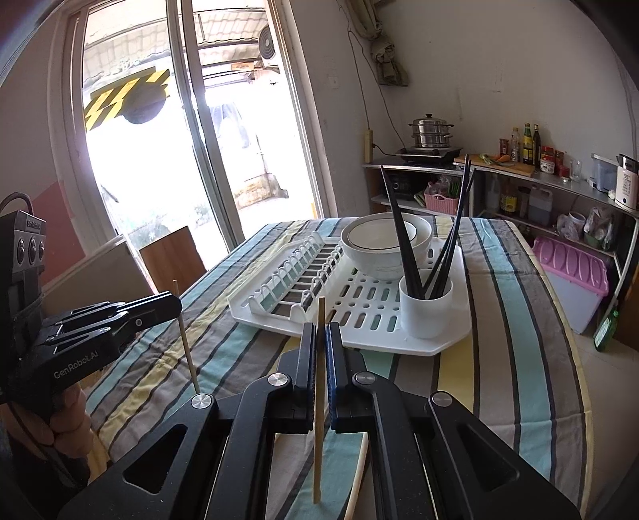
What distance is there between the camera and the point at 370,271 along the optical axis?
38.0 cm

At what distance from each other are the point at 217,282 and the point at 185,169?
0.91 meters

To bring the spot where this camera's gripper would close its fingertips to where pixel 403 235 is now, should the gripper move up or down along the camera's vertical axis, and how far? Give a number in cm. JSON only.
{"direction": "up", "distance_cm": 8.0}

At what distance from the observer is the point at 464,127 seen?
123.8 cm

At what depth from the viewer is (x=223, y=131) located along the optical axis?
247.2 cm

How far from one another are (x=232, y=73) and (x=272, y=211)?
2058mm

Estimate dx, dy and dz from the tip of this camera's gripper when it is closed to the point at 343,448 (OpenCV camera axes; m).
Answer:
(0.025, 0.141, 0.066)

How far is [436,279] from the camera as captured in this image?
0.29m

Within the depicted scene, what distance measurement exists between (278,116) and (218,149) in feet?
6.55

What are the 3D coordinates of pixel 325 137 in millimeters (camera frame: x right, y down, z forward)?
(45, -790, 1332)

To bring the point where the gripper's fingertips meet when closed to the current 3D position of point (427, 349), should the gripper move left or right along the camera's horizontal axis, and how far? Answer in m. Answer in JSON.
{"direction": "right", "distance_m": 0.128}

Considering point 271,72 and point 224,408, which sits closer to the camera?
point 224,408

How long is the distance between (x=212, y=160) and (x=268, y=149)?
7.276ft

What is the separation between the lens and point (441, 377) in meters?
0.24

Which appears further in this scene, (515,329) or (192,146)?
(192,146)

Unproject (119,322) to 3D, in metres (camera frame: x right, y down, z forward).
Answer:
(-0.126, 0.034, 0.116)

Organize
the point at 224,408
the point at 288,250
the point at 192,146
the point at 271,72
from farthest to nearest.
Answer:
the point at 271,72 > the point at 192,146 > the point at 288,250 > the point at 224,408

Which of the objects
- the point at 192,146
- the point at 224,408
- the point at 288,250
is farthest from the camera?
the point at 192,146

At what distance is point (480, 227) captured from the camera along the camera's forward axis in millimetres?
501

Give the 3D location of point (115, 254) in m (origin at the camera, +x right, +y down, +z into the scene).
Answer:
(-0.858, -0.060, 0.778)

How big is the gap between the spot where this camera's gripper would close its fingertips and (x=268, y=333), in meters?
0.25

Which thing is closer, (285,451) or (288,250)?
(285,451)

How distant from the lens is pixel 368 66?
1270 millimetres

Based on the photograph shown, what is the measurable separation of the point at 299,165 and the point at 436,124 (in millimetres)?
935

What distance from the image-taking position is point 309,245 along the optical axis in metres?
0.54

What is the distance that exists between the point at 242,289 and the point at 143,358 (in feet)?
0.79

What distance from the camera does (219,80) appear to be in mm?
2281
